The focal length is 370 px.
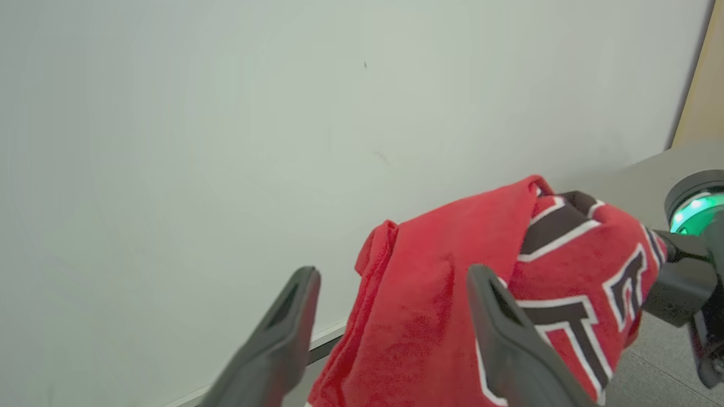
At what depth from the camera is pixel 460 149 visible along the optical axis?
2.836 feet

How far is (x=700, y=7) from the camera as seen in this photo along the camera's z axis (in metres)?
1.163

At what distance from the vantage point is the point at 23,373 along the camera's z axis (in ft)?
1.720

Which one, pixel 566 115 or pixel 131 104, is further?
pixel 566 115

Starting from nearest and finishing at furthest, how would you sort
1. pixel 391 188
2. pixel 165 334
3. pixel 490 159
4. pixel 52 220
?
pixel 52 220 → pixel 165 334 → pixel 391 188 → pixel 490 159

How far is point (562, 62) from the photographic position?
0.960 meters

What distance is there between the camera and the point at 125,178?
53.5 cm

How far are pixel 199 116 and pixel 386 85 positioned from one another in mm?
330

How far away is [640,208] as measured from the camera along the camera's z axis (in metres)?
0.612

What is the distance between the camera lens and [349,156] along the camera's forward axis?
71.4cm

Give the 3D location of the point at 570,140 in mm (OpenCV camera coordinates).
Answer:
(625, -188, 1097)

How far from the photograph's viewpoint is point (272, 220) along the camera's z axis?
2.195 feet

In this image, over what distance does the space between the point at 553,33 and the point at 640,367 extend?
0.811m

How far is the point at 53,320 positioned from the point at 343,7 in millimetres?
644

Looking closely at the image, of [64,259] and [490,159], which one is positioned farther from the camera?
[490,159]

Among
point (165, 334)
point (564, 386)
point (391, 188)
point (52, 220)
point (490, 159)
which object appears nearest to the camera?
point (564, 386)

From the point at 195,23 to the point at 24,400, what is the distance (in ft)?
1.995

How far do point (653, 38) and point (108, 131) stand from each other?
1453 mm

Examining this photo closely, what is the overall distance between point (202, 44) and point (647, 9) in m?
1.235

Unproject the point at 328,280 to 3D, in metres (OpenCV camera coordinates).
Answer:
(-0.069, 0.163, 0.770)

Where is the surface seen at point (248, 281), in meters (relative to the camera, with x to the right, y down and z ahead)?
(-0.206, 0.143, 0.677)

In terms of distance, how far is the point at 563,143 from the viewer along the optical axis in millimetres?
1085

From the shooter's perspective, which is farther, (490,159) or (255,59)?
(490,159)
